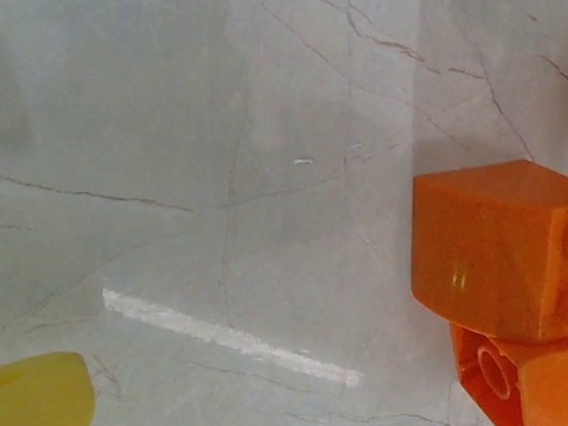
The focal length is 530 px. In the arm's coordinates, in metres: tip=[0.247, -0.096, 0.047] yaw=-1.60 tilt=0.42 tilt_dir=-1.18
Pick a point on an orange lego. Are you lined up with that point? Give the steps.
Orange lego: pixel (514, 238)
Going straight down, the gripper lands at: (301, 296)
Error right in the image ~ 0.037 m
Error up in the image ~ 0.018 m
Image right, in the arm's axes = (cos(yaw), sin(yaw)) = (cos(-1.60), sin(-1.60)) = (-0.029, -1.000)
Image up, in the arm's axes = (-sin(yaw), cos(yaw)) = (1.000, -0.029)
Move = error right * image right + error up * image up = 0.037 * (-0.029, -1.000) + 0.018 * (1.000, -0.029) = (0.017, -0.038) m
Goal = tip + move = (0.247, -0.096) + (0.017, -0.038) = (0.264, -0.134) m
Length of the move = sqrt(0.017**2 + (-0.038)**2) = 0.042 m
Lined up (within 0.02 m)? 0.042 >= 0.02, so no
